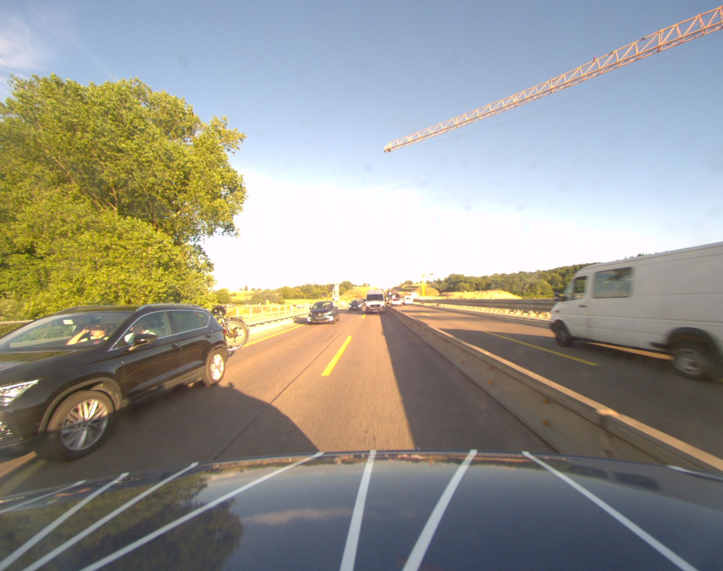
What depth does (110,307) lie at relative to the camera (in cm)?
2453

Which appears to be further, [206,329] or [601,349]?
[601,349]

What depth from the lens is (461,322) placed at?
56.3 feet

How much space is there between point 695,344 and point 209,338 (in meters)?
8.50

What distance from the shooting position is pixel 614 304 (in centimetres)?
627

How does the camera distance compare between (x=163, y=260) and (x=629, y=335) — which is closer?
(x=629, y=335)

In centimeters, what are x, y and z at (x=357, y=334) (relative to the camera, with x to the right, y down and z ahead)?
(-16, 236, 1398)

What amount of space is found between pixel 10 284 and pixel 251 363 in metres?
58.0

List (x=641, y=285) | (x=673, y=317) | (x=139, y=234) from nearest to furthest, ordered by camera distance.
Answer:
(x=673, y=317) < (x=641, y=285) < (x=139, y=234)

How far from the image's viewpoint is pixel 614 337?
20.5ft

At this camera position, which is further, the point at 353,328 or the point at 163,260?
the point at 163,260

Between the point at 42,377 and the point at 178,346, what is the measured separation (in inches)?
69.1

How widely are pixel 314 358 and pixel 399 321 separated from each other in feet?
39.2

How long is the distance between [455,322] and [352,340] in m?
8.29

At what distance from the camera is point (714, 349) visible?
434cm

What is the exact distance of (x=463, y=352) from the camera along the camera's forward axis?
5.57 m

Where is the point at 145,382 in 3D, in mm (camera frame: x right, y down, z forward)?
(-2879, 1304, 4028)

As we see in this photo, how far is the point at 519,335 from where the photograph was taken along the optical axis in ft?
36.6

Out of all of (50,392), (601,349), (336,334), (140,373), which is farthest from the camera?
(336,334)

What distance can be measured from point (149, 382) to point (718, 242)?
858 centimetres

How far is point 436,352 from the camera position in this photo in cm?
796

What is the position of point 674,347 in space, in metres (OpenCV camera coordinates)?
(5.52, 1.09, 4.94)

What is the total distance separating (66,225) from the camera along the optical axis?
78.4ft
